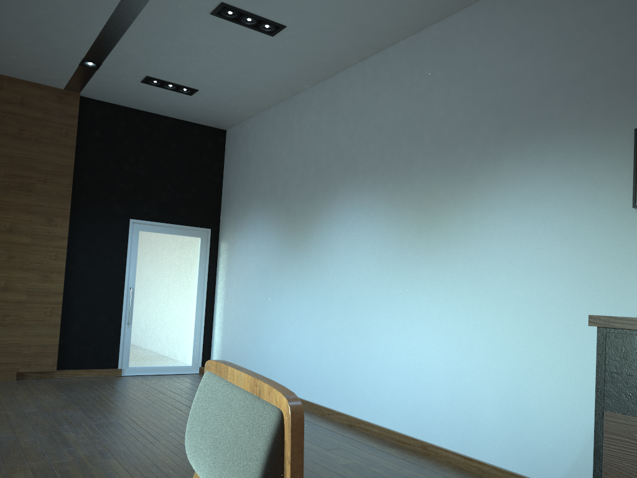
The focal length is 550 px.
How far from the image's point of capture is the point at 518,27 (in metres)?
4.14

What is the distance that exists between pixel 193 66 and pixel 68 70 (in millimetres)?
1577

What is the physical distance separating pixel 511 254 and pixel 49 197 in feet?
18.8

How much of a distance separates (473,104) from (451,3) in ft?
2.90

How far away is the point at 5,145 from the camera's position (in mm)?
6730

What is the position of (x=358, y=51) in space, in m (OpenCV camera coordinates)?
(0.40, -2.13, 5.53)

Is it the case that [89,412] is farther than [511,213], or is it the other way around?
[89,412]

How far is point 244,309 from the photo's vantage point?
749 centimetres

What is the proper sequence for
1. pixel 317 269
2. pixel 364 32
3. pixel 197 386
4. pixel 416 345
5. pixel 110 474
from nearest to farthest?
pixel 110 474, pixel 416 345, pixel 364 32, pixel 317 269, pixel 197 386

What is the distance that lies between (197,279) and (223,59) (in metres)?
3.43

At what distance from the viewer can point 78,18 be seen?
5175 mm

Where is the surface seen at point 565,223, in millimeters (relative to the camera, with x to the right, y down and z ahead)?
(1653, -273, 3693)

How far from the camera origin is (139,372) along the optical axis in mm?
7690

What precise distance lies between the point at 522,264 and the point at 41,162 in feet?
19.5

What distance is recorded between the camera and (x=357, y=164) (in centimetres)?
566

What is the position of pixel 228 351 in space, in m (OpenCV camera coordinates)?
(-1.27, 1.24, 7.80)

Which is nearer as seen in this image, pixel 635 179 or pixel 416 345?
pixel 635 179

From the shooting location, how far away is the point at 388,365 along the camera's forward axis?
502 centimetres

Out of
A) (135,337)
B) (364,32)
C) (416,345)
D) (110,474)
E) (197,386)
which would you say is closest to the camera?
(110,474)

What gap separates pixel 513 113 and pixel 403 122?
1.23 metres

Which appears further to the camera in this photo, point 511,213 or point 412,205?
point 412,205

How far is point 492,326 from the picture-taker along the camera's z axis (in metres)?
4.11

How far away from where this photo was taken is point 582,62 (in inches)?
145
